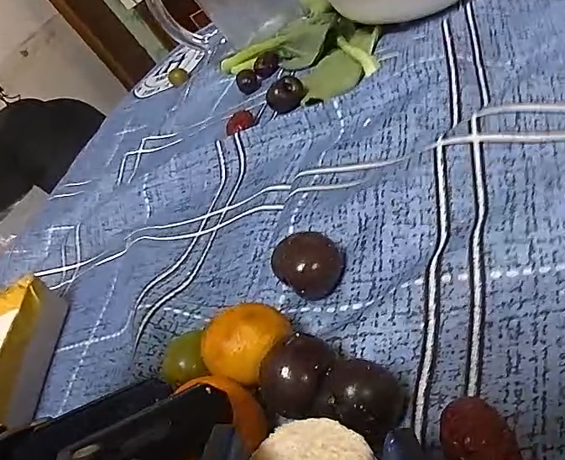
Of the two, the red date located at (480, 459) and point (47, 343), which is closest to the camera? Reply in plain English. In the comparison between the red date located at (480, 459) and point (47, 343), the closer to the camera is the red date located at (480, 459).
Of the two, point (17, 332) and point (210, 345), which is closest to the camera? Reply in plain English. In the comparison between point (17, 332) and point (210, 345), the closer to the camera is point (210, 345).
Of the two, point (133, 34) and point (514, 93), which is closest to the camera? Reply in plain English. In the comparison between point (133, 34) and point (514, 93), the closer to the camera is point (514, 93).
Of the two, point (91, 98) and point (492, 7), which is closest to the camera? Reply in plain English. In the comparison between point (91, 98) and point (492, 7), the closer to the camera is point (492, 7).
